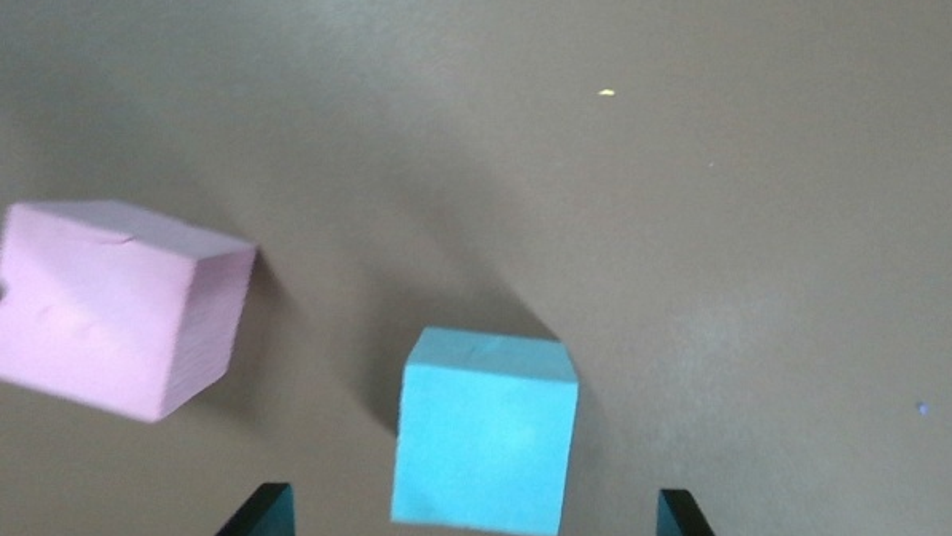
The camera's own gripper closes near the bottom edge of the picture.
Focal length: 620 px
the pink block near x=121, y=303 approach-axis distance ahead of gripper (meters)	0.048
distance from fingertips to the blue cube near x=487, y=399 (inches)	2.2
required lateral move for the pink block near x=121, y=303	left
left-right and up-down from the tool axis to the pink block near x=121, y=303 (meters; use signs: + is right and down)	[-0.123, -0.053]
